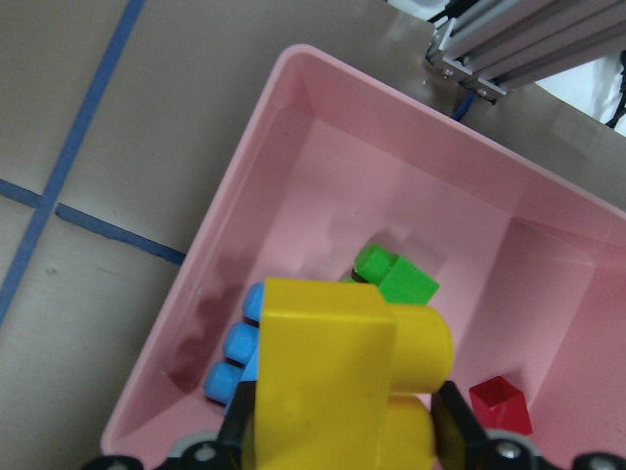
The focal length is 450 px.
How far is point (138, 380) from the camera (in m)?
0.244
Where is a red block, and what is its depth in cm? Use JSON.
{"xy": [499, 403], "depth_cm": 36.3}
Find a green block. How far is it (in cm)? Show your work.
Position in the image: (403, 283)
Edge pixels: (360, 253), (427, 303)
Apparent size = √((427 - 360)² + (303 - 253)²) = 84 px
Actual size ≈ 6.1 cm
Distance = focal length × actual size / apparent size = 450 × 6.1 / 84 = 32.7 cm
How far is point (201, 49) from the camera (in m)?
0.328
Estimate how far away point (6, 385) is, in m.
0.326
